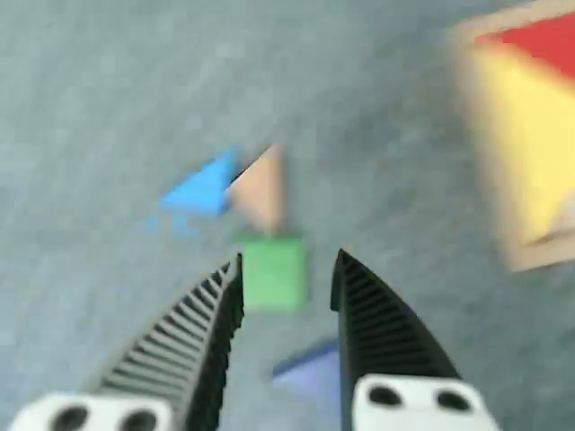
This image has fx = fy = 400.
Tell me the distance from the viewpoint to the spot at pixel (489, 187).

20 centimeters

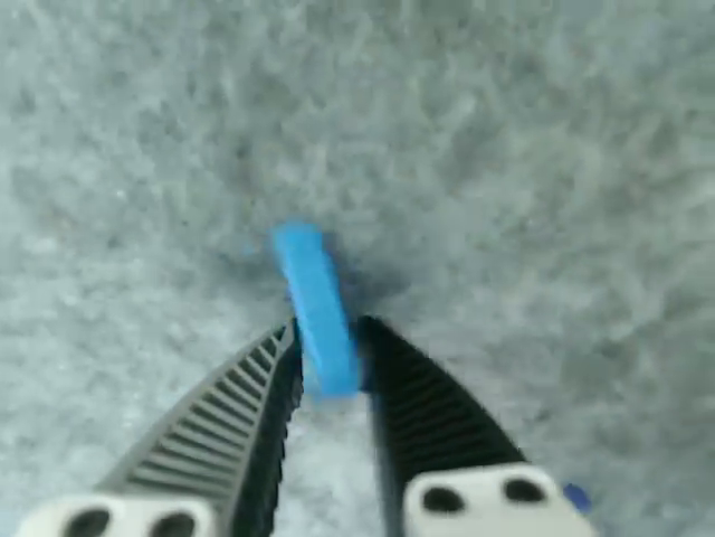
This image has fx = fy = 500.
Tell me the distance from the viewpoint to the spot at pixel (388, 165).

10 centimeters

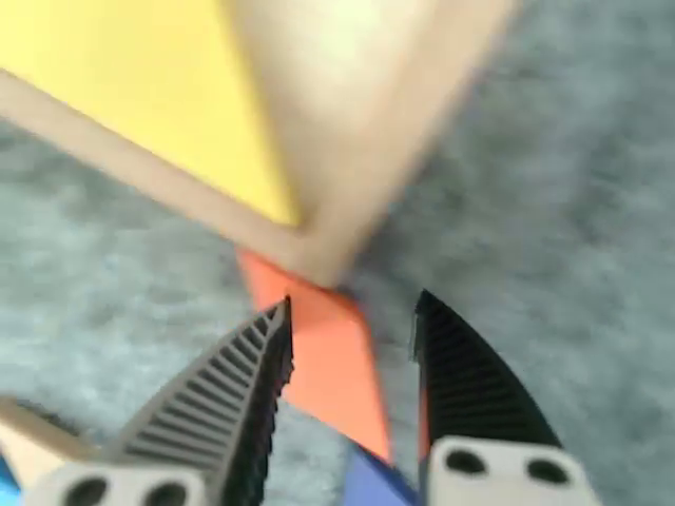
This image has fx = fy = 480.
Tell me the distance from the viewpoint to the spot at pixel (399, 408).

14 centimeters

